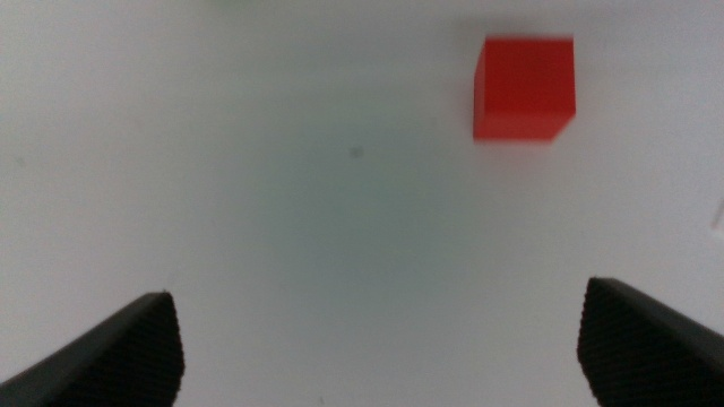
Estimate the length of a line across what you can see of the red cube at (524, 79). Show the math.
Physical size ~ 6.4 cm
Endpoints: (523, 140), (525, 36)
Size in the image = sqrt((525 - 523)**2 + (140 - 36)**2) = 104 px
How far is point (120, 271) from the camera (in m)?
0.344
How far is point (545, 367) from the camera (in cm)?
31.1
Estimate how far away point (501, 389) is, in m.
0.311
